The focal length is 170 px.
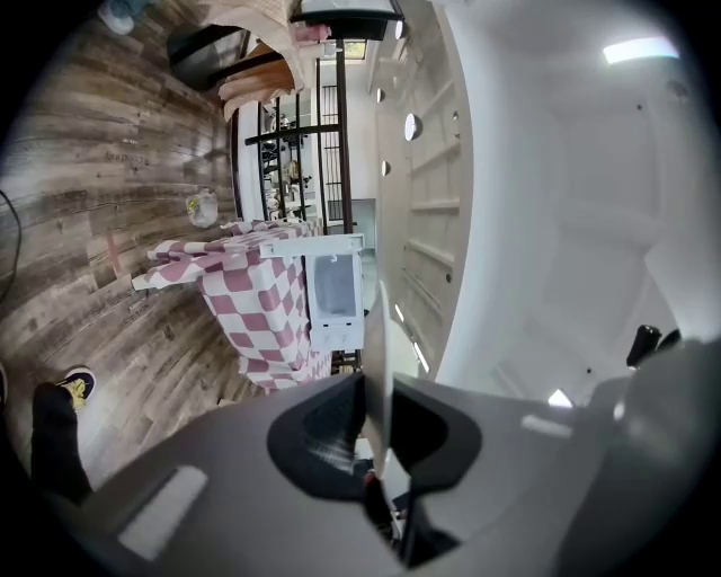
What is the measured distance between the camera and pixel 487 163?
1.213 meters

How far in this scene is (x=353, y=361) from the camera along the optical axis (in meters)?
2.147

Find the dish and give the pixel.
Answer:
[379,339]

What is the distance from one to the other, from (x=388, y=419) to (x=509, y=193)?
224.4cm

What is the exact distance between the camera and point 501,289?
1817 mm

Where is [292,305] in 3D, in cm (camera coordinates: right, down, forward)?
(-25.4, 7.0, 57.6)

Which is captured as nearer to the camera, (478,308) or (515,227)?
(515,227)

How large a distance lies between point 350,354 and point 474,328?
173.0 centimetres

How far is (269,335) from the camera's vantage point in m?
0.479

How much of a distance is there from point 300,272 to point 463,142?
76.06 inches

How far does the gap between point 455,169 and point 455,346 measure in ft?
11.668

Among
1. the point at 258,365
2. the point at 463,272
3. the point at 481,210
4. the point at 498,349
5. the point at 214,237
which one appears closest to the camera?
the point at 258,365

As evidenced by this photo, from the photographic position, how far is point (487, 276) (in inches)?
67.91

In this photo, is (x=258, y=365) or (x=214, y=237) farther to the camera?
(x=214, y=237)

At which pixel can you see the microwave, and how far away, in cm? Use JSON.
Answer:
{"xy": [335, 286], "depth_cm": 75.2}

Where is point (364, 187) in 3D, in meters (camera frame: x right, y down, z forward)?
(0.028, -3.117, 4.900)

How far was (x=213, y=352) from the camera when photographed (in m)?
0.910

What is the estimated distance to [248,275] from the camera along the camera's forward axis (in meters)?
0.393

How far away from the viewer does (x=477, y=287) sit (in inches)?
69.98
